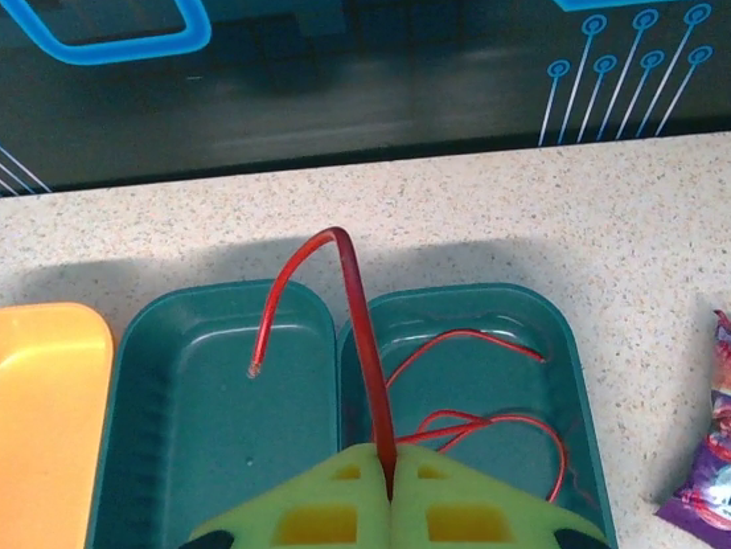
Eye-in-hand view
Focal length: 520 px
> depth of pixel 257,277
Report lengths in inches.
roughly 18.5 inches
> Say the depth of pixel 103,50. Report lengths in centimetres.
roughly 39.2 centimetres
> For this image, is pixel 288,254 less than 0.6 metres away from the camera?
yes
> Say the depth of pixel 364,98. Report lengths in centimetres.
roughly 44.0 centimetres
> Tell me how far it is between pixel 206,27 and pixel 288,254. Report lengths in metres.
roughly 0.192 metres
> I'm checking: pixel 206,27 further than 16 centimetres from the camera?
yes
